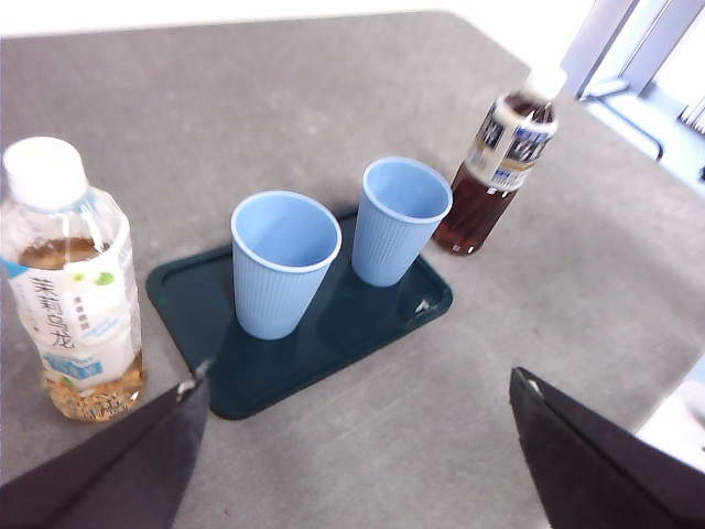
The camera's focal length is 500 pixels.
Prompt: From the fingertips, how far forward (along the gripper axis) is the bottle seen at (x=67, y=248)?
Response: 4.9 inches

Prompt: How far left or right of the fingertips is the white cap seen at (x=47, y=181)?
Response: Left: 5.4 inches

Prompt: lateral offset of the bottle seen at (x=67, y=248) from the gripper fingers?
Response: Left: 5.6 inches

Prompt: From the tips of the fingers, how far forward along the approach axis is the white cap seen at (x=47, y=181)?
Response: 4.4 inches

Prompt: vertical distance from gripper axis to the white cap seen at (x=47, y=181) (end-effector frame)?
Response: Up: 1.1 inches

